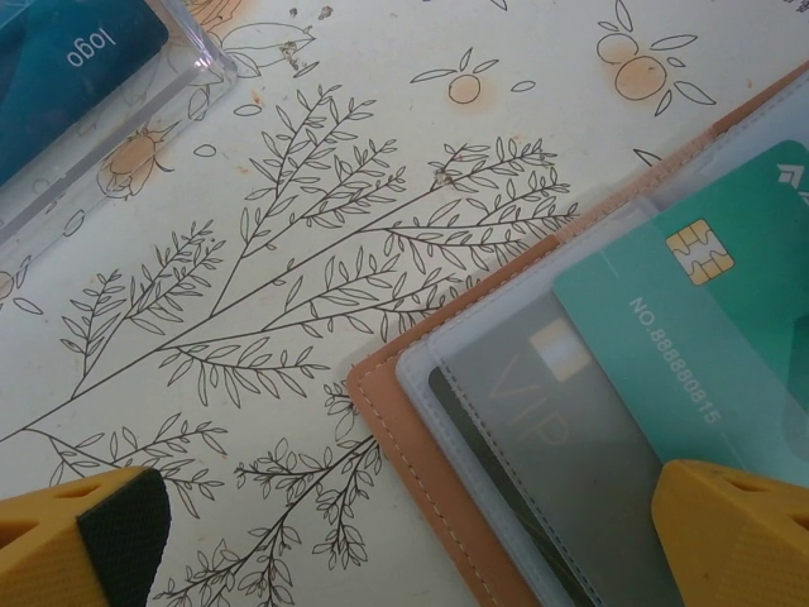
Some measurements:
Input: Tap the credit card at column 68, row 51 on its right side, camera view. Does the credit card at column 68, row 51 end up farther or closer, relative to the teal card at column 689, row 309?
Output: farther
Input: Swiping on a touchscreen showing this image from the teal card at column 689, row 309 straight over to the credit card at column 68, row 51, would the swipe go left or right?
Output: left
